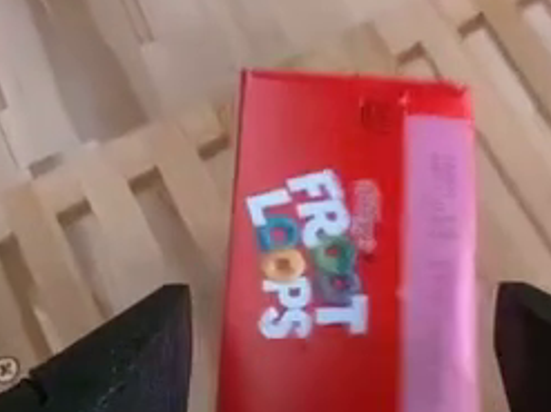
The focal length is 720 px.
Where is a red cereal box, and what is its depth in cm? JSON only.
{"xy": [346, 401], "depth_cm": 11.5}
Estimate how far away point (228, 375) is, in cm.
11.7
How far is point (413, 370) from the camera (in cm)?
11.6
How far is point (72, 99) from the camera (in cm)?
44.6
